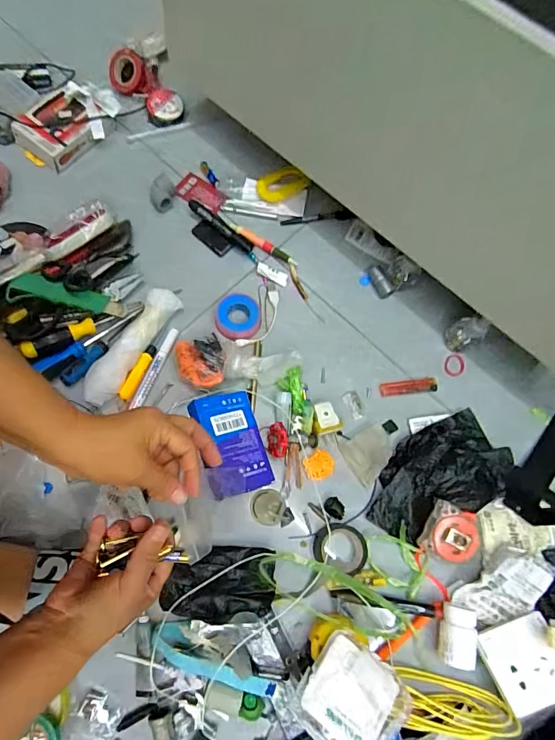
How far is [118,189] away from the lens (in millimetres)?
704

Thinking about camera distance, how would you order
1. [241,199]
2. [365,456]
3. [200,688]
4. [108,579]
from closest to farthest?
[108,579], [200,688], [365,456], [241,199]

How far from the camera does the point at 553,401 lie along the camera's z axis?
668 mm

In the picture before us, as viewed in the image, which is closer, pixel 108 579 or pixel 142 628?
pixel 108 579

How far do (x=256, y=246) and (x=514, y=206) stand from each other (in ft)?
1.160

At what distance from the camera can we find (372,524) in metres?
0.550

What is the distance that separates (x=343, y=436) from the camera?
58.8cm

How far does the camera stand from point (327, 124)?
1.248 meters

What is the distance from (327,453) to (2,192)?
0.704m

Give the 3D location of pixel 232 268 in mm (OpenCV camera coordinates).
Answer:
(-83, -165, 666)

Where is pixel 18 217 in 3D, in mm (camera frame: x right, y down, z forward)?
(-456, -264, 653)

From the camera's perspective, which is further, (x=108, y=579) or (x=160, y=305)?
(x=160, y=305)

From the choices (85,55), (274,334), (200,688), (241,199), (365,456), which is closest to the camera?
(200,688)

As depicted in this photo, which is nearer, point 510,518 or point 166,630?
point 166,630

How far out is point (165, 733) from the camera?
0.411 metres

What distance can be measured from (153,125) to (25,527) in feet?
2.495

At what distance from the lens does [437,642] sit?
1.688ft

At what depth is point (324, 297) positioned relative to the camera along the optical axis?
26.61 inches

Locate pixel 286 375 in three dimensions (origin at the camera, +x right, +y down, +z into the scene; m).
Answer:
(0.007, 0.013, 0.596)

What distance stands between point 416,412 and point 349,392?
0.100 metres

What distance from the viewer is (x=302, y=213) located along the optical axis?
2.374ft

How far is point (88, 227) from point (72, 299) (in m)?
0.119

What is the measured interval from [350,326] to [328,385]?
111mm
